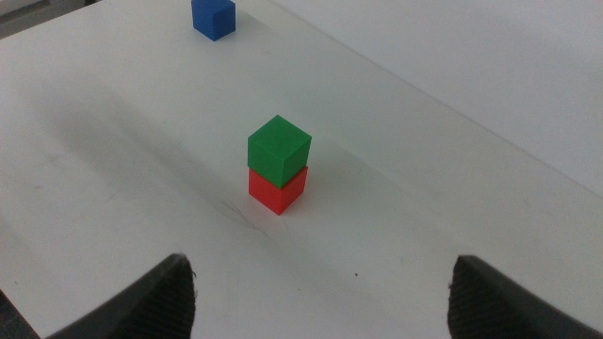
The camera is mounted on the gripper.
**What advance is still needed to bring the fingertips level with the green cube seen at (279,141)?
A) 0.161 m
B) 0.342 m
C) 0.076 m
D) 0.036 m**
B

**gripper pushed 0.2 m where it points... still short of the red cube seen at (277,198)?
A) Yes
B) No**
A

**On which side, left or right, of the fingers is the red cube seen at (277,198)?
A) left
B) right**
A

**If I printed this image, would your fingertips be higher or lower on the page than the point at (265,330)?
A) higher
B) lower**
A

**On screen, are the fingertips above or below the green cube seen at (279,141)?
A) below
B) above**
A

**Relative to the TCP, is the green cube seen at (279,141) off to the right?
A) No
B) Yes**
A

